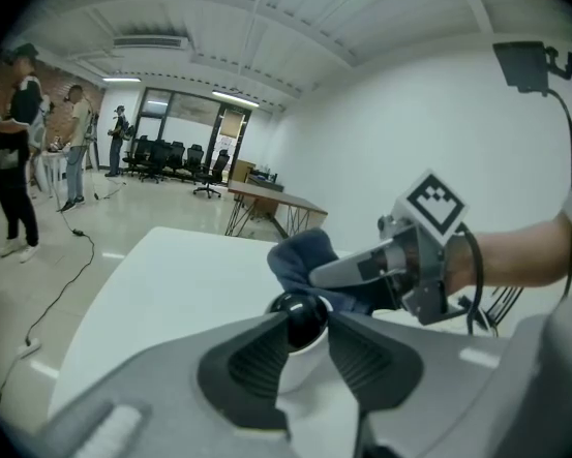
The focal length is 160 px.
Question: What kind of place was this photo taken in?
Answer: It is a bright indoor room like an office or workshop, with people standing in the background.

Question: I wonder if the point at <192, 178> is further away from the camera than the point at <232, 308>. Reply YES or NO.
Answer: YES

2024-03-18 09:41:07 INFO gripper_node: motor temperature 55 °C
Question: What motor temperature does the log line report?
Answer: 55 °C

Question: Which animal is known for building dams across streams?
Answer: The beaver

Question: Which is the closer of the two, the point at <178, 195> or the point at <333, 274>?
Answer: The point at <333, 274>, it seems.

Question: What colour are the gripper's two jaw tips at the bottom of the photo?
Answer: Black

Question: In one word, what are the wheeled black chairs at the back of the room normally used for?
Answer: Sitting

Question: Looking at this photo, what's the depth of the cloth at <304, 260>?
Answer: Looks like 0.16 m.

